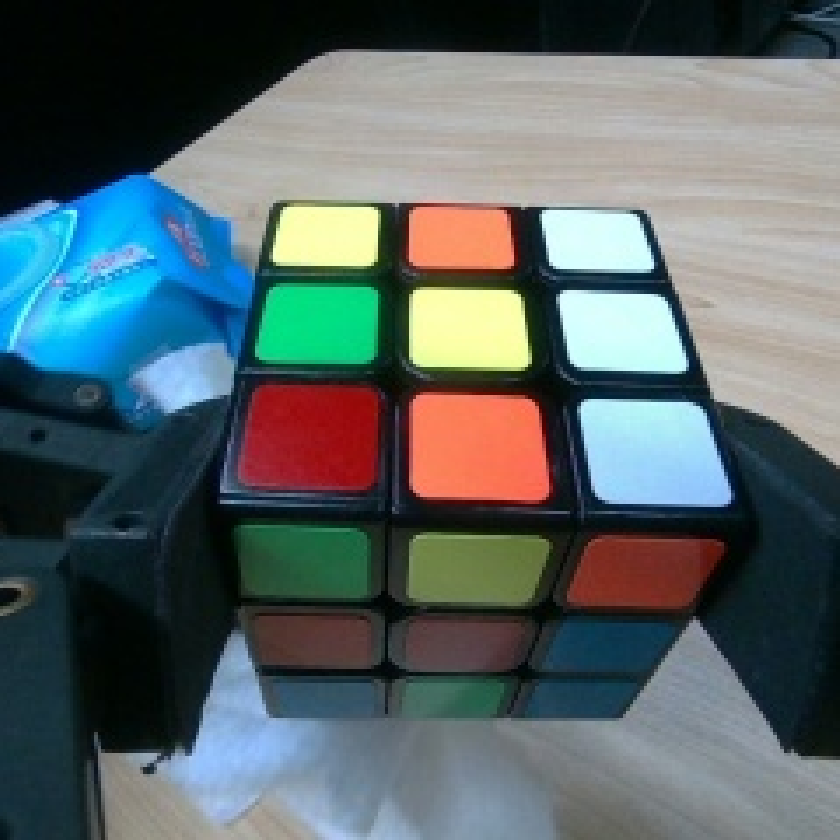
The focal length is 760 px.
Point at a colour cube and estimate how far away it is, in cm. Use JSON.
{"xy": [484, 509], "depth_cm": 7.6}
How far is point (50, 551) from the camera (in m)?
0.132
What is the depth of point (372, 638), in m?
0.092
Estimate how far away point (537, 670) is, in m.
0.098
